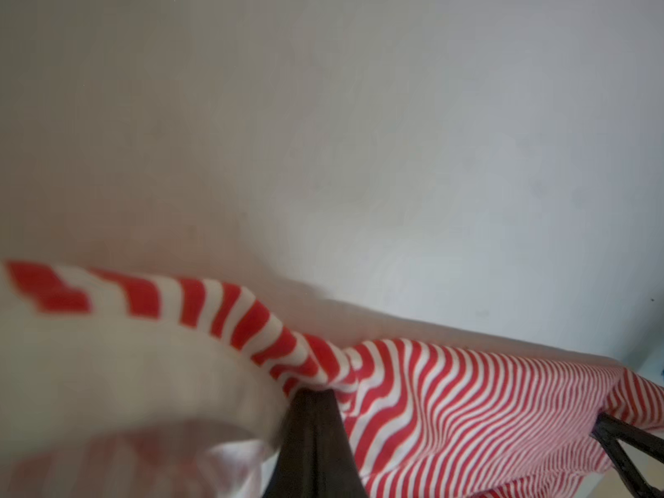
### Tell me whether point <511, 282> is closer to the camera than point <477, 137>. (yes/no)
no

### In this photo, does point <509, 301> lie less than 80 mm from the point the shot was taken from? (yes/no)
no

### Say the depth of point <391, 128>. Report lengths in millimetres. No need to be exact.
76 mm

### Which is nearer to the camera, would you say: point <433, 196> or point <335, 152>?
point <335, 152>

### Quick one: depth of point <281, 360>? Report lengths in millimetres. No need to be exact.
85 mm

